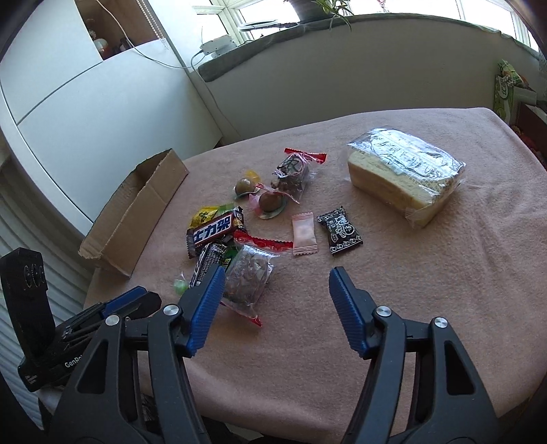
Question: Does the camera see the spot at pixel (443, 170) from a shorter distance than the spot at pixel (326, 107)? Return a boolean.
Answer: true

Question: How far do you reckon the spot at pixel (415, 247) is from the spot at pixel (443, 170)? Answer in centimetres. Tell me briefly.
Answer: Somewhere around 7.3 cm.

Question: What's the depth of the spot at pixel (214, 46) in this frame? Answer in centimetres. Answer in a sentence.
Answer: That's 57.5 cm.

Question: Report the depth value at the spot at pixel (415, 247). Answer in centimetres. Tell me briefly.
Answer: Roughly 14.3 cm from the viewpoint.

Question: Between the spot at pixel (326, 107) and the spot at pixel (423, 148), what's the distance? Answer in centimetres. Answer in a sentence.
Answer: My estimate is 56.3 cm.

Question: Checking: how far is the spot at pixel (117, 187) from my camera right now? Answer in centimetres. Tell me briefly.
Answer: 42.0 cm.

